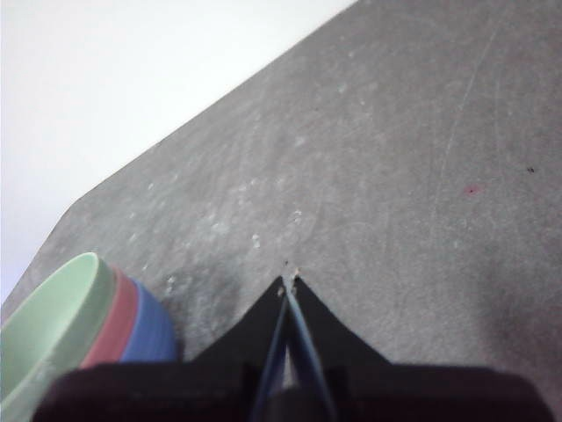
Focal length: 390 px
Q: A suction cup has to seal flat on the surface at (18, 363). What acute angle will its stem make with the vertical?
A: About 72°
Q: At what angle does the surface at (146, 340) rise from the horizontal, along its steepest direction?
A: About 90°
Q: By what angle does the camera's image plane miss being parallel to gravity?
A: About 32°
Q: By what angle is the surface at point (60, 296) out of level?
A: About 73°
